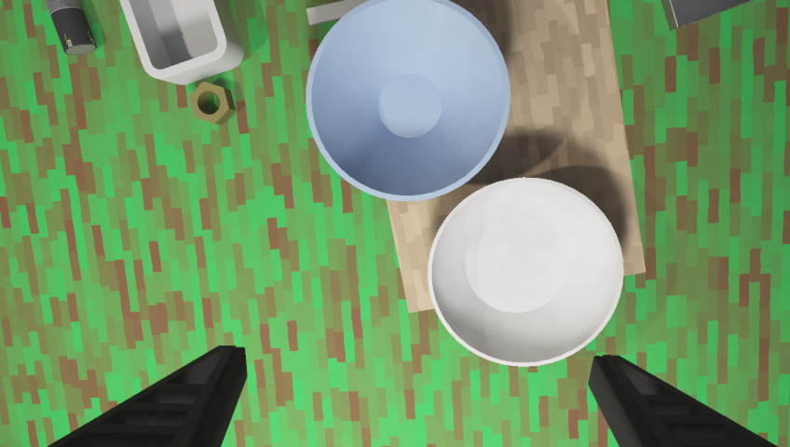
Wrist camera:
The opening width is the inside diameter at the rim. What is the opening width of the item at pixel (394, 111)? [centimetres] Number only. 14.7
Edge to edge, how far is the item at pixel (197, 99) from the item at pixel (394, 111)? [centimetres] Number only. 9.0
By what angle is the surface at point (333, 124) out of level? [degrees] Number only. 53
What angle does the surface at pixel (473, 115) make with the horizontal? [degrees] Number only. 52
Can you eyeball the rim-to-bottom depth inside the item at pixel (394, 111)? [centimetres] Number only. 5.9
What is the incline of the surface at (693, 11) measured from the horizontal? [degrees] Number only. 0
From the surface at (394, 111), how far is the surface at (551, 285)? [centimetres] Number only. 20.7
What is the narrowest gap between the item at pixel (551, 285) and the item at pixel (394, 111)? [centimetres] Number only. 1.8
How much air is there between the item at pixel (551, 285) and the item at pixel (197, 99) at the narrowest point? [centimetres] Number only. 20.8
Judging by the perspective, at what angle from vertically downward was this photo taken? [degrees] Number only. 9
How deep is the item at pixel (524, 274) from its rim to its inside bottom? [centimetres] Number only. 4.2
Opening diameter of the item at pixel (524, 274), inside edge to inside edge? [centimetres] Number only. 15.0
